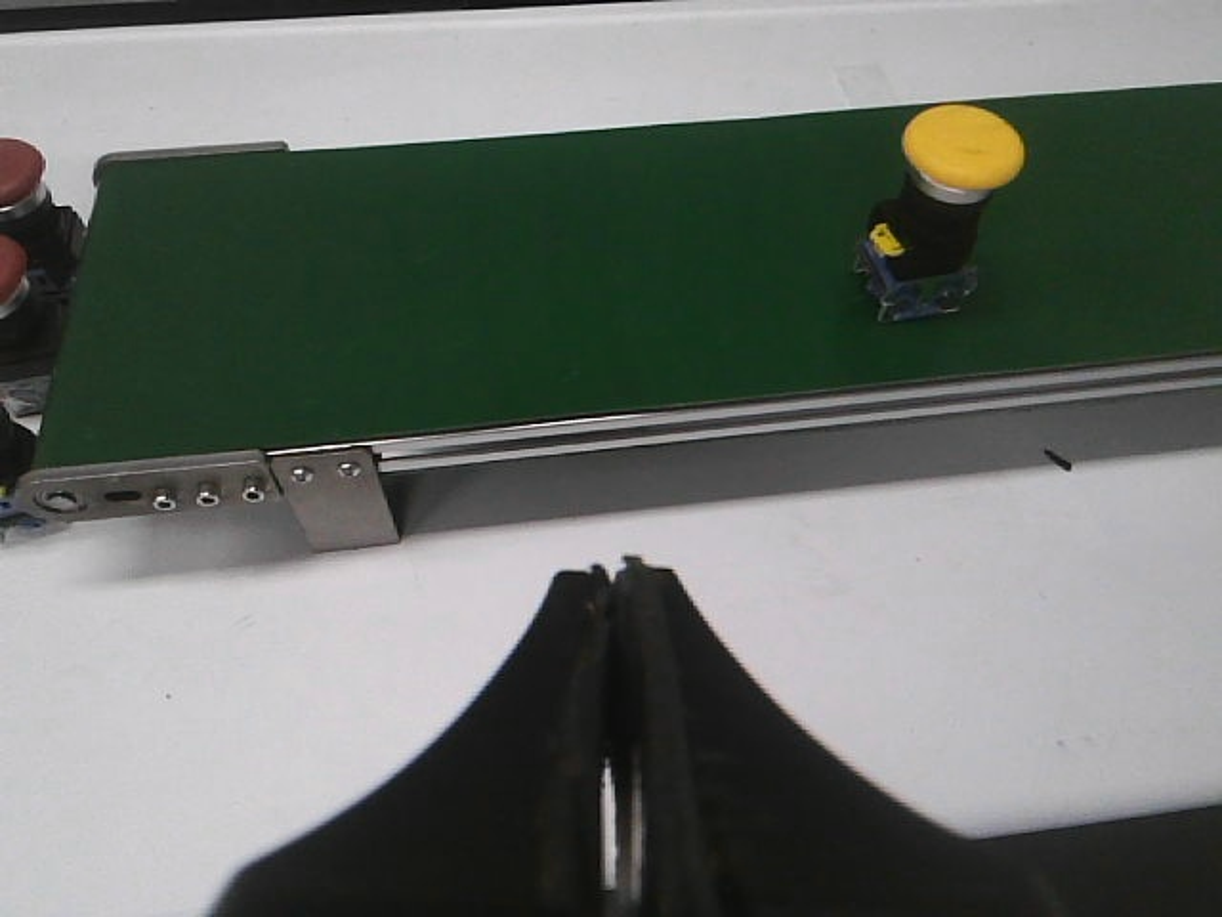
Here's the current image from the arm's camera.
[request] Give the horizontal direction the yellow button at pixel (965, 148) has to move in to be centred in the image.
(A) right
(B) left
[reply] B
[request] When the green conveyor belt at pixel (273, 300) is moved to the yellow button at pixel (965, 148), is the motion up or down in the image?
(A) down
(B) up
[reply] B
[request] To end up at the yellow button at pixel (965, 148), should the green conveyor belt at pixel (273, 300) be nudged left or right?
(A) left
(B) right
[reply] B
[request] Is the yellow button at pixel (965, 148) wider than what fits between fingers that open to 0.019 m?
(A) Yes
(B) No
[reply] A
